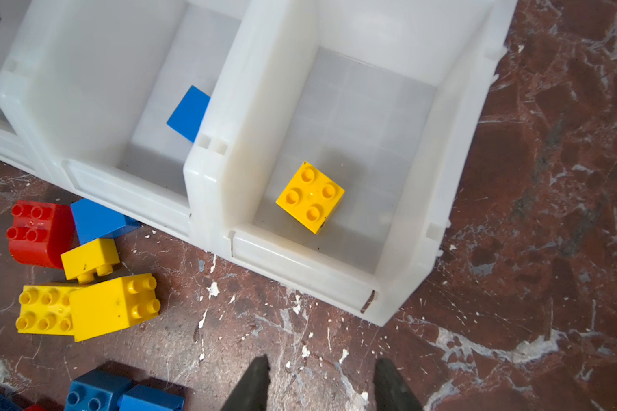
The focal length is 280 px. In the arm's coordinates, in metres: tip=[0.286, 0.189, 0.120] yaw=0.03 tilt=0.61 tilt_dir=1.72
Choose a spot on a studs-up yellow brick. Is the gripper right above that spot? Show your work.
Studs-up yellow brick: at (310, 198)
Where the gripper would land: (326, 307)
Error right in the image: about -0.008 m
Error up in the image: about 0.069 m
Image right, in the arm's axes = (cos(yaw), sin(yaw)) = (cos(0.03), sin(0.03)) = (1.000, 0.030)
Image up, in the arm's axes = (-sin(yaw), cos(yaw)) = (-0.030, 1.000)
Move = error right * image right + error up * image up = -0.008 * (1.000, 0.030) + 0.069 * (-0.030, 1.000) = (-0.010, 0.069) m
Goal = tip + move = (0.286, 0.189) + (-0.010, 0.069) = (0.276, 0.258) m
Length of the move = sqrt((-0.010)^2 + 0.069^2) = 0.070 m
Lined up (within 0.02 m)? 0.070 >= 0.02, so no
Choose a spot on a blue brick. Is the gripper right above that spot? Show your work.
Blue brick: at (150, 408)
Where the gripper would land: (326, 307)
Error right in the image: about -0.123 m
Error up in the image: about -0.062 m
Image right, in the arm's axes = (cos(yaw), sin(yaw)) = (cos(0.03), sin(0.03)) = (1.000, 0.030)
Image up, in the arm's axes = (-sin(yaw), cos(yaw)) = (-0.030, 1.000)
Move = error right * image right + error up * image up = -0.123 * (1.000, 0.030) + (-0.062) * (-0.030, 1.000) = (-0.121, -0.066) m
Goal = tip + move = (0.286, 0.189) + (-0.121, -0.066) = (0.165, 0.123) m
Length of the move = sqrt((-0.121)^2 + (-0.066)^2) = 0.138 m
Lined up (within 0.02 m)? 0.138 >= 0.02, so no
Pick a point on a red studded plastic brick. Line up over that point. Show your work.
Red studded plastic brick: at (39, 236)
Where the gripper would land: (326, 307)
Error right in the image: about -0.212 m
Error up in the image: about 0.050 m
Image right, in the arm's axes = (cos(yaw), sin(yaw)) = (cos(0.03), sin(0.03)) = (1.000, 0.030)
Image up, in the arm's axes = (-sin(yaw), cos(yaw)) = (-0.030, 1.000)
Move = error right * image right + error up * image up = -0.212 * (1.000, 0.030) + 0.050 * (-0.030, 1.000) = (-0.213, 0.044) m
Goal = tip + move = (0.286, 0.189) + (-0.213, 0.044) = (0.073, 0.233) m
Length of the move = sqrt((-0.213)^2 + 0.044^2) = 0.217 m
Lined up before the move (within 0.02 m)? 0.217 >= 0.02, so no
